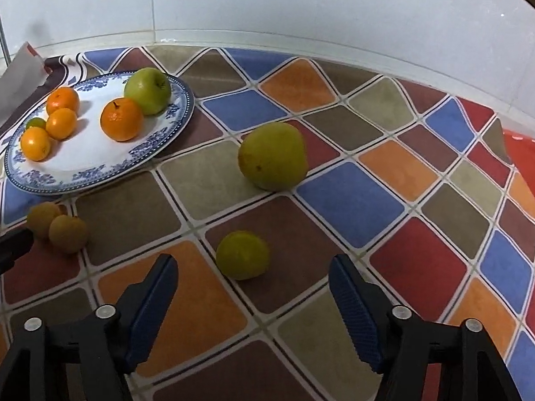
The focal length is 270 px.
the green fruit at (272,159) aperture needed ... 5 centimetres.
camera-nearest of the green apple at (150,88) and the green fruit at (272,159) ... The green fruit.
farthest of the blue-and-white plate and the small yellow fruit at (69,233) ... The blue-and-white plate.
